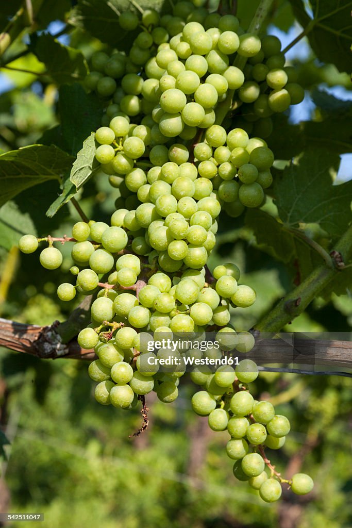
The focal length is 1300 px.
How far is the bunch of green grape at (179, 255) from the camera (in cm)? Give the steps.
Endpoints: (229, 15), (245, 481)
Actual span ≈ 25.3 cm
Span in pixels = √((245 - 229)² + (481 - 15)²) = 466 px
Distance = focal length · actual span / span in pixels = 1300 · 25.3 / 466 = 70.6 cm
